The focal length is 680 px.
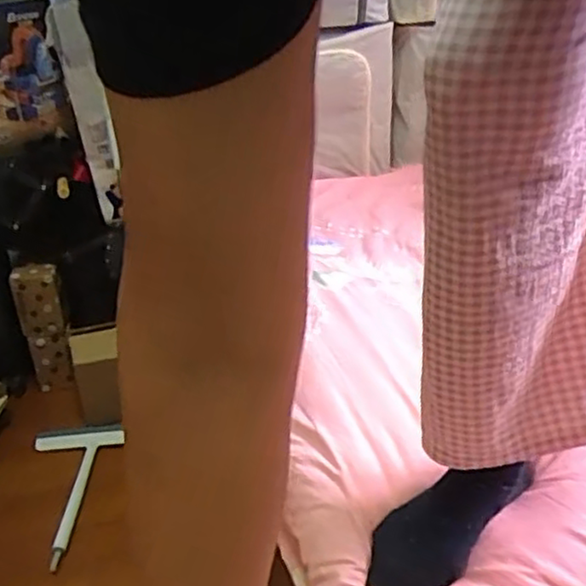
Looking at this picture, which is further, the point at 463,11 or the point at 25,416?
the point at 25,416

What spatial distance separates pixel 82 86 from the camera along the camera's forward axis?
1415mm

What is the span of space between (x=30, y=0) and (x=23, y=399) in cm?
95.5

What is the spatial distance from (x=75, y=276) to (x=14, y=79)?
49.0 cm

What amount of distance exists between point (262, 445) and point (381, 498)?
0.431 metres

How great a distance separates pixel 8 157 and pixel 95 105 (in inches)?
11.47

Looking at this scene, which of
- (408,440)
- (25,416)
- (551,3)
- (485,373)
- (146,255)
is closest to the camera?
(146,255)

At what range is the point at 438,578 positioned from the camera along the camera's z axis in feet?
2.064

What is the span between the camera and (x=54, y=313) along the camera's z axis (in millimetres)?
1662

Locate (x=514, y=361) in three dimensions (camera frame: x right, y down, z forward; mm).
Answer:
(179, 57, 576)

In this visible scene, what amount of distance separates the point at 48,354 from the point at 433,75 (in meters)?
1.464

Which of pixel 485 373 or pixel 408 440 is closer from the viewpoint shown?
pixel 485 373

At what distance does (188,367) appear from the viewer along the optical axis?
29.1 centimetres

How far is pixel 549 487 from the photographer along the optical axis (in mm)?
709

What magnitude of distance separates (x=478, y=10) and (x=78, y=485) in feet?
4.070

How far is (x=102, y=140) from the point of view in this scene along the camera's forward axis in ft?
4.896

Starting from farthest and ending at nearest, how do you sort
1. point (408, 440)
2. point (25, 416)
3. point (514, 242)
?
point (25, 416), point (408, 440), point (514, 242)

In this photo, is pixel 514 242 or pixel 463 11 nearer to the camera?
pixel 463 11

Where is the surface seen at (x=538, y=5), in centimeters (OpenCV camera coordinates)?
(14.4, -17.0, 42.5)

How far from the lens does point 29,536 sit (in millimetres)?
1493

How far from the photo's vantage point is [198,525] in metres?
0.297

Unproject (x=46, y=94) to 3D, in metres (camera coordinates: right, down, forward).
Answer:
(-0.584, -0.469, 1.578)

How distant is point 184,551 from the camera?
0.297 m
